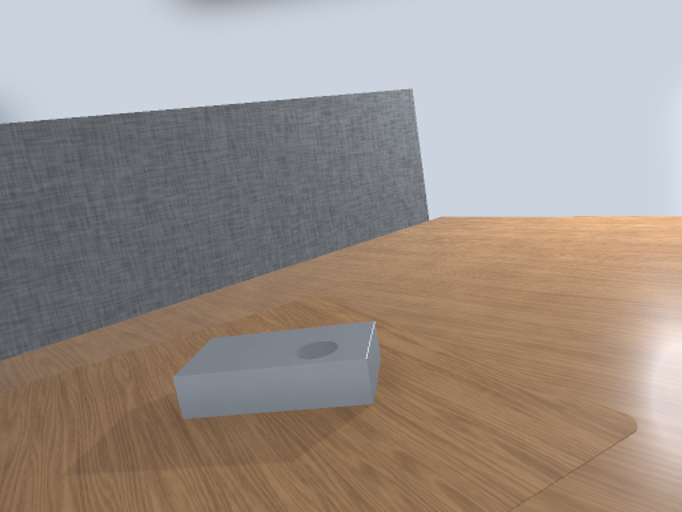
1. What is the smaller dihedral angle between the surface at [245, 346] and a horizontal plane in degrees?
0 degrees
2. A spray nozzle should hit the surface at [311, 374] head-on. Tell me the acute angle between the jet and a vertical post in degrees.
90 degrees
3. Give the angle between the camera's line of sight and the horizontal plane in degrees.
12 degrees
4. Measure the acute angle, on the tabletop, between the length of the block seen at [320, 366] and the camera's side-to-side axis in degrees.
8 degrees
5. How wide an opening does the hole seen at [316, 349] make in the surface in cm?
4.0 cm
